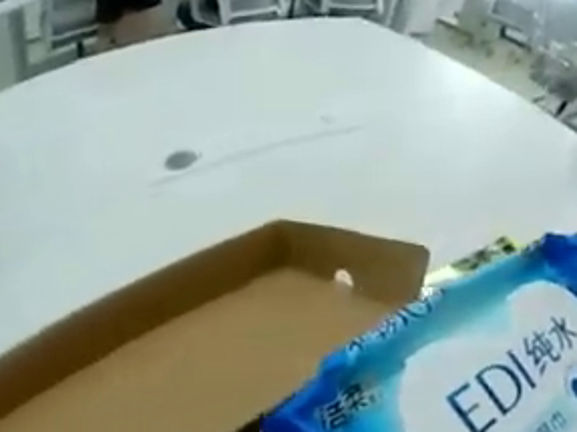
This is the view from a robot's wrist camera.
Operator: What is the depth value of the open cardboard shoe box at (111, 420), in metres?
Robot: 0.208 m
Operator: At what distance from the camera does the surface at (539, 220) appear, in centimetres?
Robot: 45.5 cm
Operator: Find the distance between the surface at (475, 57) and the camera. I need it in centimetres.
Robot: 369.1 cm
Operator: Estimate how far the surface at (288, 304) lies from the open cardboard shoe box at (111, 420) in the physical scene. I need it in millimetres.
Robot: 140 mm
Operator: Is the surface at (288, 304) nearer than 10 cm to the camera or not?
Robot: Nope
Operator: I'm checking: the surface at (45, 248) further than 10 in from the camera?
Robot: Yep
